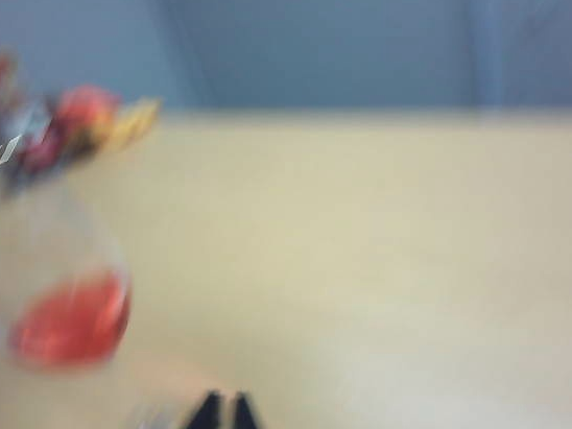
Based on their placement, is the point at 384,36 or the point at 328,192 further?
the point at 384,36

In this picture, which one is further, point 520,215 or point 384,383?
point 520,215

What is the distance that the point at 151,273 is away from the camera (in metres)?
0.57

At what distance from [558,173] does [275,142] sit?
497 mm

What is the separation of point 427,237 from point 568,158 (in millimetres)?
226

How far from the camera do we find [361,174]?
26.94 inches

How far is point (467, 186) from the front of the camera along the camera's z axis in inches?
22.95

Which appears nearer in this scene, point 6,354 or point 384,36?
point 6,354

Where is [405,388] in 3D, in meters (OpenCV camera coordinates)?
(0.085, 0.124, 0.336)

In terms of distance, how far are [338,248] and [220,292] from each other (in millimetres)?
137

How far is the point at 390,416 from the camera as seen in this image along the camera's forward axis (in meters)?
0.32

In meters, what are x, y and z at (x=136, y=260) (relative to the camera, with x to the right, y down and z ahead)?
(-0.196, 0.060, 0.616)

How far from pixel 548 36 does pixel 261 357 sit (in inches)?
65.99

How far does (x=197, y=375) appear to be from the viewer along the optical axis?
15.68 inches

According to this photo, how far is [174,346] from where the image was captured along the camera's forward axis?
0.44 m

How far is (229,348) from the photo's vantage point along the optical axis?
0.42 metres

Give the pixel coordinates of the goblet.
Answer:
(49, 291)

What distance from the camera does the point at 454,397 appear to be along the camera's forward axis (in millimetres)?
322
